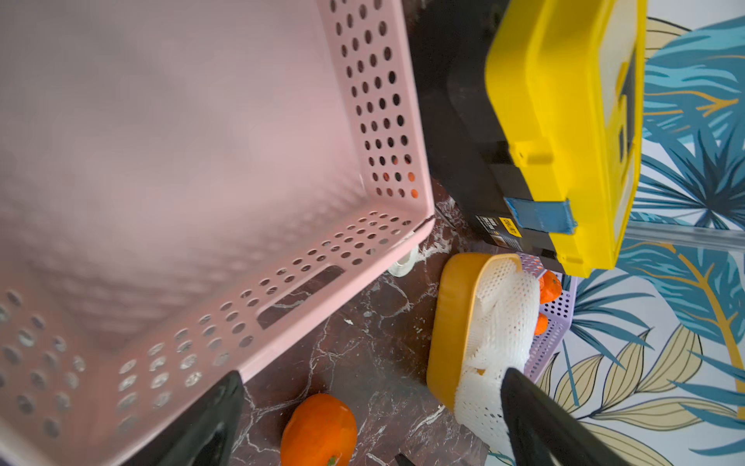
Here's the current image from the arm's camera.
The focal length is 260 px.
**Question:** distance left right from fingers to the orange @ (319,435)?
**Answer:** 48 mm left

**Question:** To center the gripper on the pink basket @ (215,175), go left or right?
**Answer:** left

**Question:** how far is the orange @ (319,435) in front of gripper along the direction its pointing
**Answer:** approx. 74 mm

**Question:** How far is the pink basket @ (215,175) displaced vertically from the end effector's aim, in the end effector frame?
**Answer:** 36 mm up

